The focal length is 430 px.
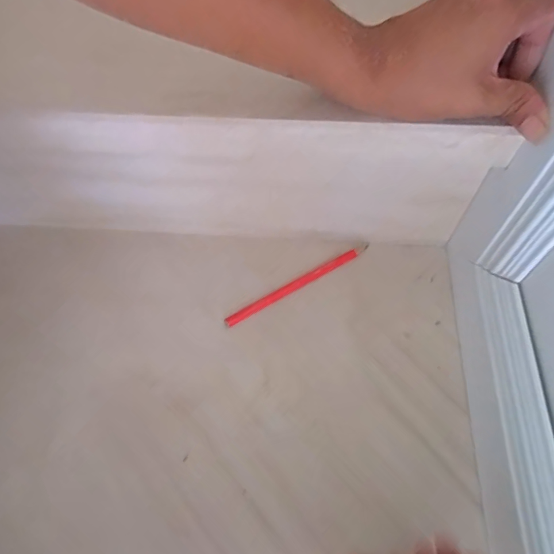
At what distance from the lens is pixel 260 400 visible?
0.382m

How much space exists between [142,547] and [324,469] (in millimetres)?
156

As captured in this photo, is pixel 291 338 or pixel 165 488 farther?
pixel 291 338

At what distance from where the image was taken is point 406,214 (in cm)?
40.8

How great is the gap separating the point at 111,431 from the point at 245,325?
152mm

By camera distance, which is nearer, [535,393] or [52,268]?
[535,393]

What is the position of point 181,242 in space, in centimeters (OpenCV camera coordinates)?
(-10.2, -3.7, 45.7)

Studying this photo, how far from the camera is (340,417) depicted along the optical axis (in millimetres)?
372

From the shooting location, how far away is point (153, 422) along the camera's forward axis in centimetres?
38.0

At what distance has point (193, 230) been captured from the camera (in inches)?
17.99

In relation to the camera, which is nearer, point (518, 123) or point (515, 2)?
point (515, 2)

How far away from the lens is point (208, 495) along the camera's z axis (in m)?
0.350

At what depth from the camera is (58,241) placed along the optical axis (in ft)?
1.555

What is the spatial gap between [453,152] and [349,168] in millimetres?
80

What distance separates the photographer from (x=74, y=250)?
47.1 centimetres

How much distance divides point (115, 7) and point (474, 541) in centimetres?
42.7

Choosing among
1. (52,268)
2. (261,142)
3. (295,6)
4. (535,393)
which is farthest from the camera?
(52,268)

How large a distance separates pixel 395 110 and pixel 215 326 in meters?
0.247

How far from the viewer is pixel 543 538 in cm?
25.9

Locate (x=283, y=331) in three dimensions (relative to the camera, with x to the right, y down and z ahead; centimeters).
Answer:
(0.6, 5.3, 40.9)

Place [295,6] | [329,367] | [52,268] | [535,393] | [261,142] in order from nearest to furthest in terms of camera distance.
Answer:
[295,6] → [535,393] → [261,142] → [329,367] → [52,268]

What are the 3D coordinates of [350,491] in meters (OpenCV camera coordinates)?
(0.060, 0.174, 0.346)

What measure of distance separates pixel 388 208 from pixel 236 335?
188mm
